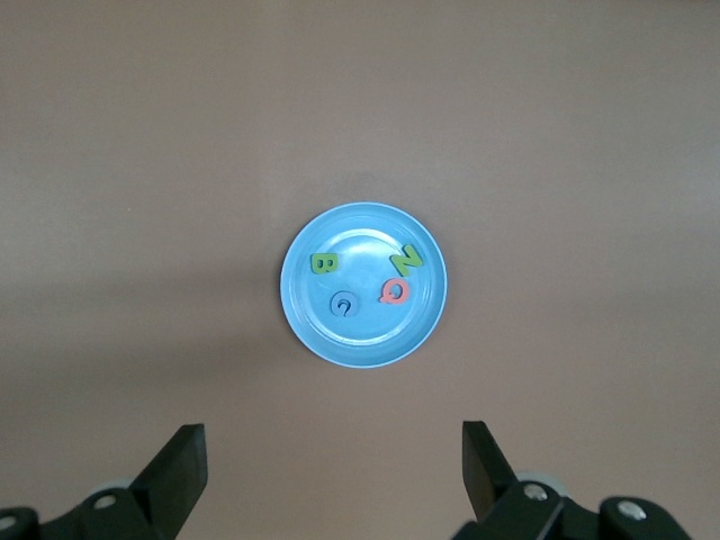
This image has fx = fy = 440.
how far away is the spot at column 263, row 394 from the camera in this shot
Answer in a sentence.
The depth of the spot at column 263, row 394 is 534mm.
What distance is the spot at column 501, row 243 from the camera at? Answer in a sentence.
The distance from the camera to the spot at column 501, row 243 is 556mm.
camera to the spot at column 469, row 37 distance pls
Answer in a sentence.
Judging by eye, the spot at column 469, row 37 is 531mm from the camera.
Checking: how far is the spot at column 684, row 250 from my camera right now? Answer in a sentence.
The spot at column 684, row 250 appears at a camera distance of 585mm.
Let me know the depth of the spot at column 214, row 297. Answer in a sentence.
The camera sees the spot at column 214, row 297 at a depth of 520mm.
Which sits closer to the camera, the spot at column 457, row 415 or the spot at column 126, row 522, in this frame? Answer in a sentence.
Depth-wise, of the spot at column 457, row 415 and the spot at column 126, row 522, the nearer is the spot at column 126, row 522.
